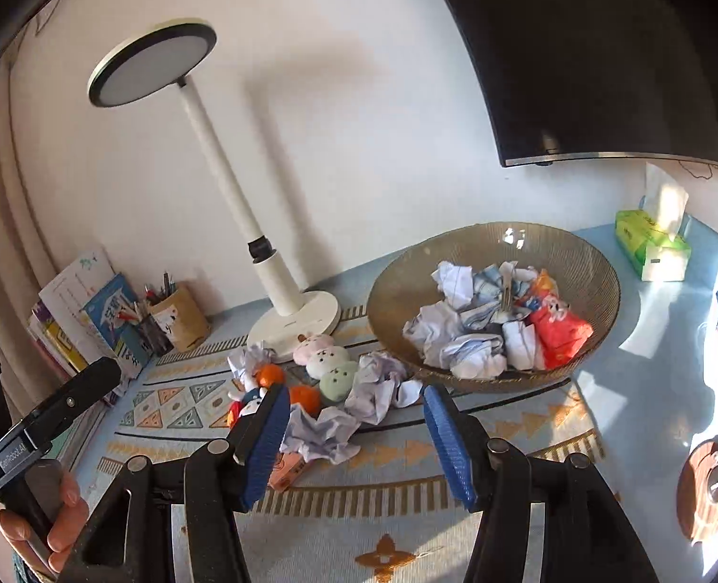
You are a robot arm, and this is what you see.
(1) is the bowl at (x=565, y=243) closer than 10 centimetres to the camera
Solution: no
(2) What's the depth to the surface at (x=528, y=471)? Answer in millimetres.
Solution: 57 millimetres
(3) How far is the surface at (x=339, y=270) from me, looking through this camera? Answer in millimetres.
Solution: 511 millimetres
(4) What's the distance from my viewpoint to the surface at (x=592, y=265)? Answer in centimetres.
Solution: 24 centimetres
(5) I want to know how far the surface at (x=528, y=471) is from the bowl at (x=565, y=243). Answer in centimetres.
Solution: 33 centimetres
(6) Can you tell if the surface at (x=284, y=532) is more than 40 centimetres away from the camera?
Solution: no
